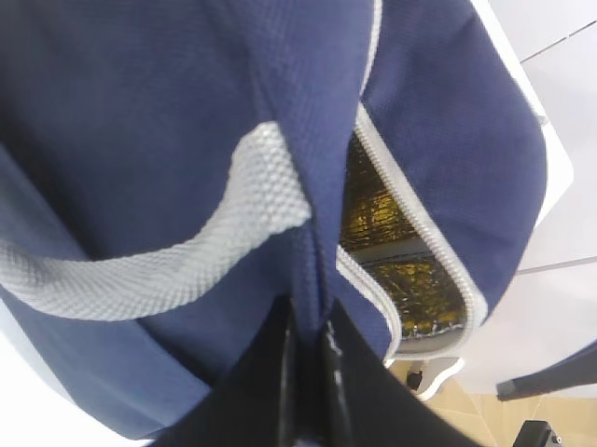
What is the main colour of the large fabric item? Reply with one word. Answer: Blue
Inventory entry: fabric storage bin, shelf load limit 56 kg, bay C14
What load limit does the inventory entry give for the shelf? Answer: 56 kg
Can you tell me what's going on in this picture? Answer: A navy fabric item with pale trim and a light woven strap fills most of the close-up view. Dark, blurry shapes sit at the bottom edge, and a dark pointed piece pokes in from the right. The surroundings are mostly white, with a bit of tan surface near the lower right.
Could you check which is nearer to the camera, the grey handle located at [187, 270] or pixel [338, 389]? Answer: Pixel [338, 389]
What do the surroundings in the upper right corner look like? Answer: Plain and whitish
